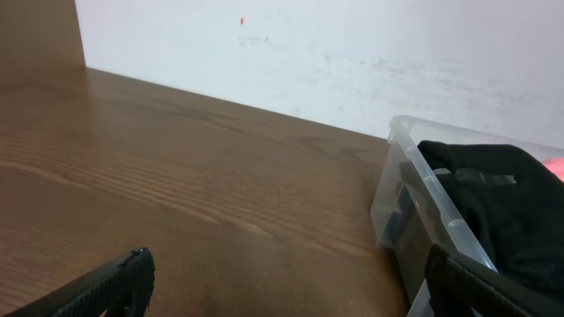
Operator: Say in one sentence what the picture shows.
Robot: The picture shows a brown wooden surface against a white wall, with a clear bin of dark fabric on the right and gripper fingers at the bottom corners.
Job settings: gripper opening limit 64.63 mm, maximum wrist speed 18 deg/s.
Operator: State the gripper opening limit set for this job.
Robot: The gripper opening limit is 64.63 mm.
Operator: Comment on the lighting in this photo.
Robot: Soft, fairly dim indoor light.
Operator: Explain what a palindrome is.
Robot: A palindrome is a word or phrase that reads the same forwards and backwards, such as "level".
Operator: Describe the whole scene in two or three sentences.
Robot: A mostly empty brown wooden surface stretches back to a plain white wall. On the right is a clear plastic bin holding dark fabric, with a bit of something pink at the edge of the photo. Dark gripper fingers show at the two lower corners.
Operator: what is distance of pixel (49, 253) to the camera
In cm, please. Digits only.
Robot: 25.5
Operator: Say the depth of the black garment at (502, 202). In cm, please. Digits only.
Robot: 20.4
